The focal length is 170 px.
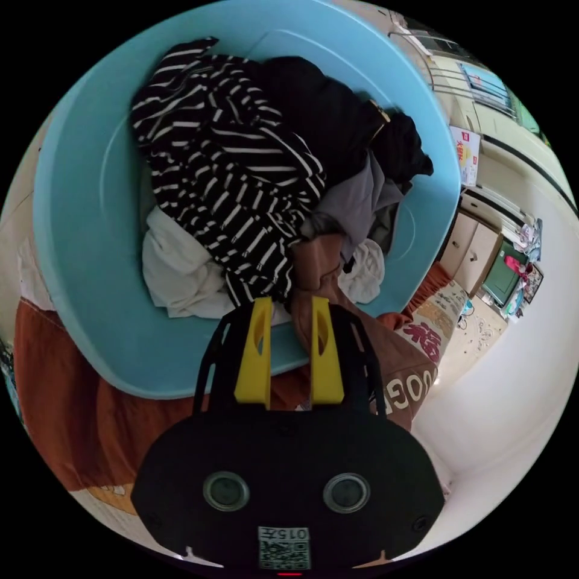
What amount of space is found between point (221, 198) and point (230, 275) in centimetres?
9.7

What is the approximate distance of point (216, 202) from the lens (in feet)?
0.516

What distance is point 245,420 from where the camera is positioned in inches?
1.88

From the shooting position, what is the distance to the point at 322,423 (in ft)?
0.154

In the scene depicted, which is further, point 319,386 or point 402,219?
point 402,219

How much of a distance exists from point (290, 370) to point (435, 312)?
655mm

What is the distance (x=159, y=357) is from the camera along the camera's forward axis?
0.168m

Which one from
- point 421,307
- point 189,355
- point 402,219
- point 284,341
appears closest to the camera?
point 189,355

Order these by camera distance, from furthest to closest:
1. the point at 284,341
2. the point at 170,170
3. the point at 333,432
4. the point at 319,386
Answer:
the point at 284,341
the point at 170,170
the point at 319,386
the point at 333,432

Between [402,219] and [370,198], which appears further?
[402,219]

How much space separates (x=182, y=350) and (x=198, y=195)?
195 mm

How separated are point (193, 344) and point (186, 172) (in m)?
0.215

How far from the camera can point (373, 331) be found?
323 mm

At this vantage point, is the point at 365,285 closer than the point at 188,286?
No

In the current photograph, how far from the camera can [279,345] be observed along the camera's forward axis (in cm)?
26.2

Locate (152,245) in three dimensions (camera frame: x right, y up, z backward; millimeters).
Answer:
(-166, 60, -156)

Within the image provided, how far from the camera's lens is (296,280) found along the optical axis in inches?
9.22

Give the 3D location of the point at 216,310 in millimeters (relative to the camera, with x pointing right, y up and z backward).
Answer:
(-115, -22, -244)

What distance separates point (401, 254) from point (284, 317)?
0.356 metres

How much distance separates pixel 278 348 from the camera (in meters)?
0.257

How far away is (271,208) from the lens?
195mm

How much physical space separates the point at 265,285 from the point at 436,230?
420 mm

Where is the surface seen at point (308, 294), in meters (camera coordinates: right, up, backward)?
(0.023, 0.002, -0.236)
